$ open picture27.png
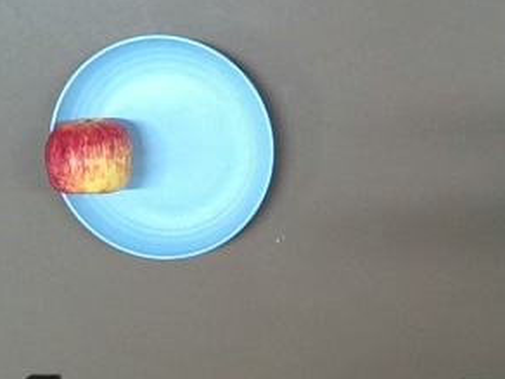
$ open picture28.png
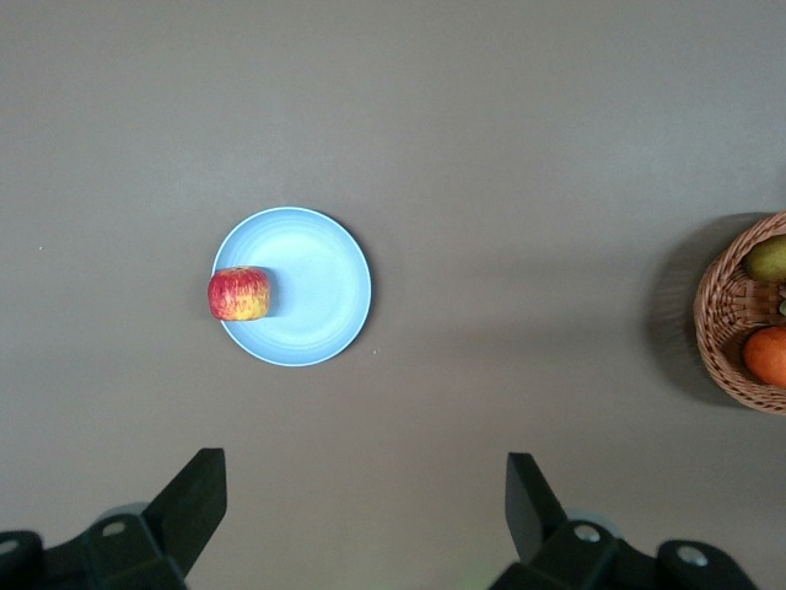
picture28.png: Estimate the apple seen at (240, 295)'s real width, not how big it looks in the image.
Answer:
approx. 70 millimetres
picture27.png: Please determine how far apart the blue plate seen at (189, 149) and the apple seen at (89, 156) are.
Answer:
approx. 96 millimetres
